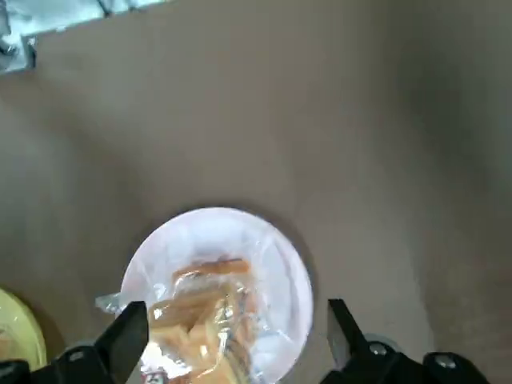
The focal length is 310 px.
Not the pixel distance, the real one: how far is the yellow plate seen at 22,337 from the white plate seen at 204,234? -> roughly 207 millimetres
